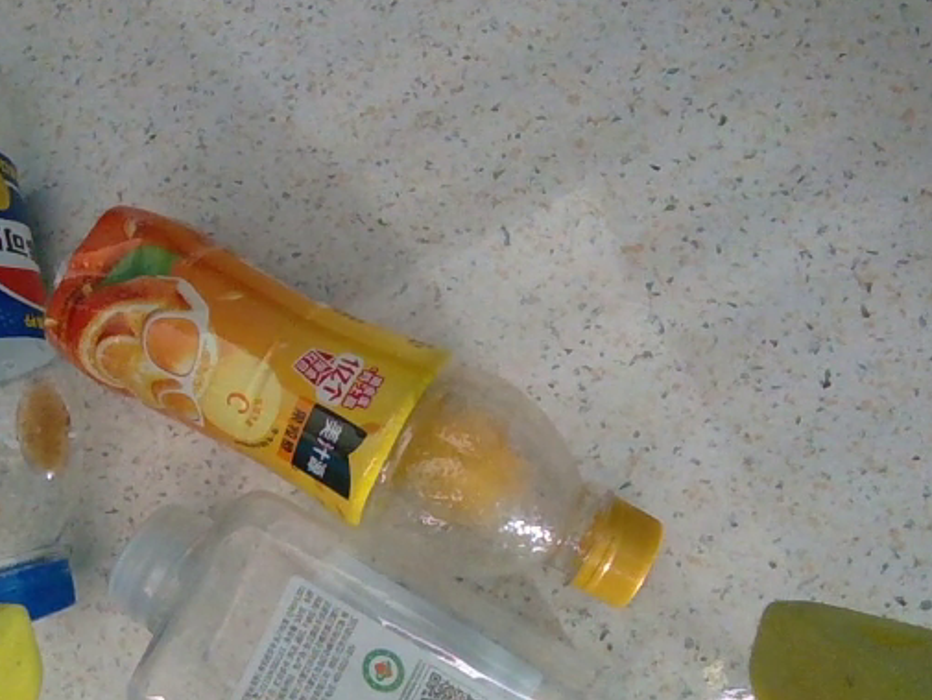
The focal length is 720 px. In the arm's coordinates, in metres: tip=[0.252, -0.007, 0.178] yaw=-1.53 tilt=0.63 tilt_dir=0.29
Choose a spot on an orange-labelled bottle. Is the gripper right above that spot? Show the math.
Orange-labelled bottle: pixel (250, 383)
Going straight down, the gripper lands at: (463, 549)
Offset right in the image ~ -0.061 m
Offset up in the image ~ 0.050 m
Image right, in the arm's axes = (cos(yaw), sin(yaw)) = (cos(-1.53), sin(-1.53)) = (0.041, -0.999)
Image up, in the arm's axes = (-sin(yaw), cos(yaw)) = (0.999, 0.041)
Move = offset right * image right + offset up * image up = -0.061 * (0.041, -0.999) + 0.050 * (0.999, 0.041) = (0.047, 0.063) m
Target = tip + move = (0.252, -0.007) + (0.047, 0.063) = (0.299, 0.056) m
Distance to move = sqrt(0.047**2 + 0.063**2) = 0.079 m
Lined up (within 0.02 m)? 0.079 >= 0.02, so no
